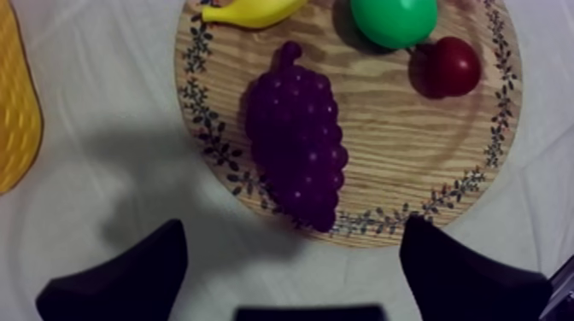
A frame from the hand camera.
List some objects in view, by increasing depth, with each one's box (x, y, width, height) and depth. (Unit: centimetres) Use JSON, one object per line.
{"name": "yellow plastic object", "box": [0, 0, 43, 194], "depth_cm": 20.0}
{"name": "purple grape bunch", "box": [245, 41, 103, 191], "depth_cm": 21.4}
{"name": "red toy fruit", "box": [427, 37, 55, 59], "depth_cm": 22.8}
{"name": "round wooden plate", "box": [175, 0, 347, 247], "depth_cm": 27.4}

